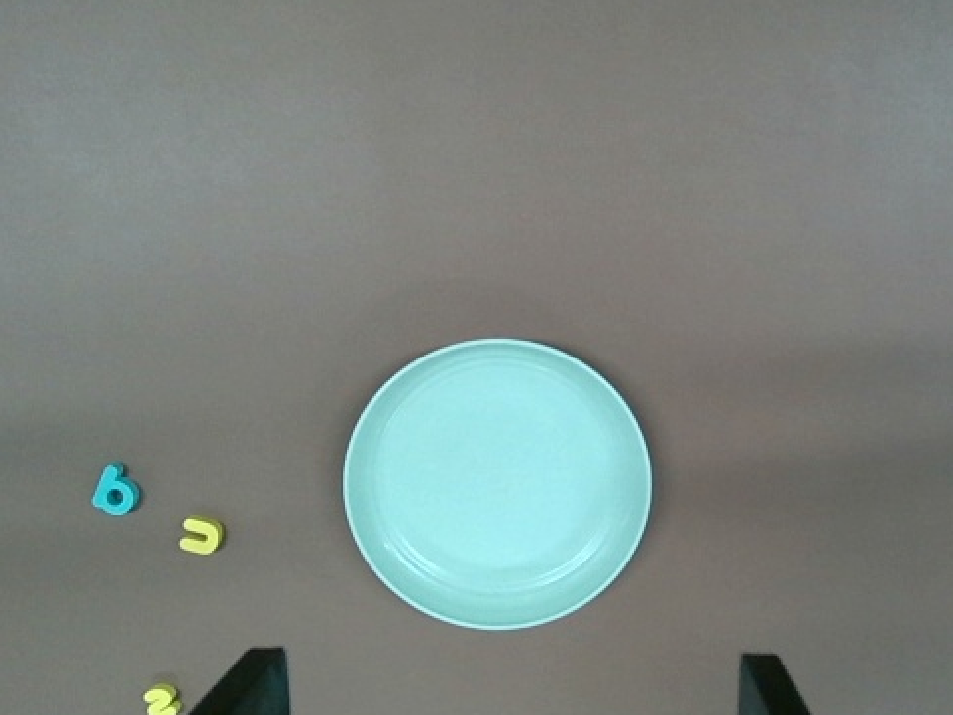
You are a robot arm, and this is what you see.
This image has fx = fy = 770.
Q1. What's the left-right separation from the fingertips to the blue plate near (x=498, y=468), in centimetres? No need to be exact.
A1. 4 centimetres left.

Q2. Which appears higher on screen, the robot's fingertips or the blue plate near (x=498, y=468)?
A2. The blue plate near (x=498, y=468).

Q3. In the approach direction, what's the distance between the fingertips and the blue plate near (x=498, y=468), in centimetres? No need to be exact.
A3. 35 centimetres.

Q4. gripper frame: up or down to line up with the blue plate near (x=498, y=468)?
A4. Down.

